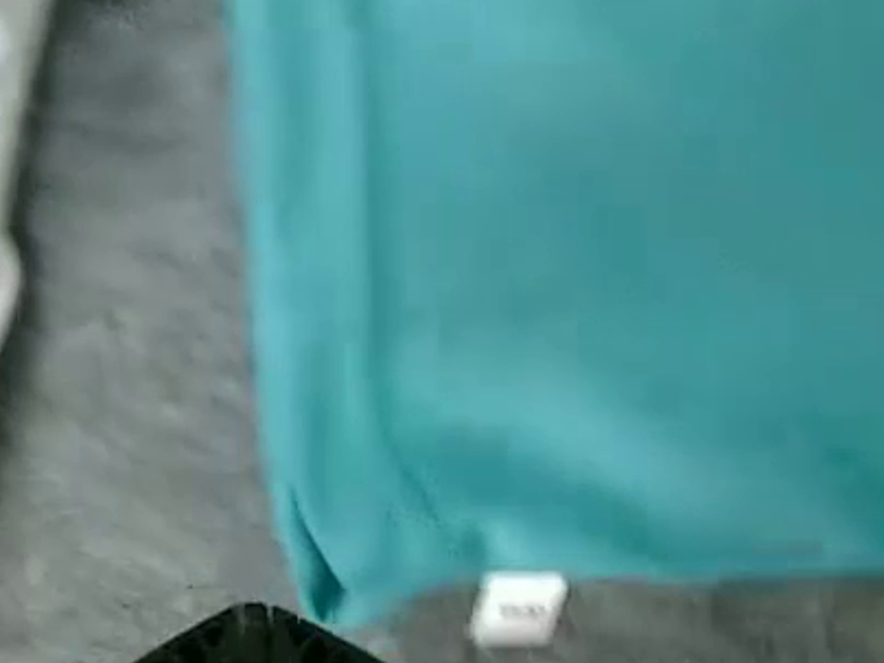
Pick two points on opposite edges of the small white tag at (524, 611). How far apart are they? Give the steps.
Actual size ≈ 1.7 cm
Edge pixels: (471, 611), (561, 611)
Size in pixels = 561 - 471 = 90 px
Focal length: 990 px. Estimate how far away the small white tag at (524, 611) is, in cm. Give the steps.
Depth = focal length · actual size / size in pixels = 990 · 1.7 / 90 = 18.7 cm
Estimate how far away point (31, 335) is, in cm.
17.7
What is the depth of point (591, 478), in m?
0.18
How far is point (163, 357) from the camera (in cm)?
17.8
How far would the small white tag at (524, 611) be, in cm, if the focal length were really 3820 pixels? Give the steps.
Depth = focal length · actual size / size in pixels = 3820 · 1.7 / 90 = 72.2 cm
